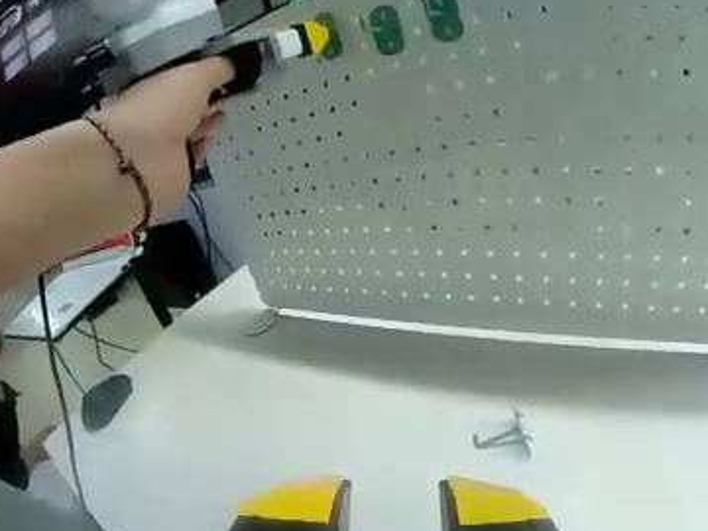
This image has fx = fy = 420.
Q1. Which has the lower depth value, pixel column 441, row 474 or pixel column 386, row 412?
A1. Pixel column 441, row 474.

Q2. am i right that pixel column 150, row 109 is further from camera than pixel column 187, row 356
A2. No.

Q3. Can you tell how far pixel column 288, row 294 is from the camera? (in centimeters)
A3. Around 56.0 cm.

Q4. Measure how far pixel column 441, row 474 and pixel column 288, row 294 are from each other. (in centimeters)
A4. Around 33.7 cm.

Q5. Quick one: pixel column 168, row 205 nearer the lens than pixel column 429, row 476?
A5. Yes.

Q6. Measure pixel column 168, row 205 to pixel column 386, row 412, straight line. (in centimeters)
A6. Around 26.8 cm.

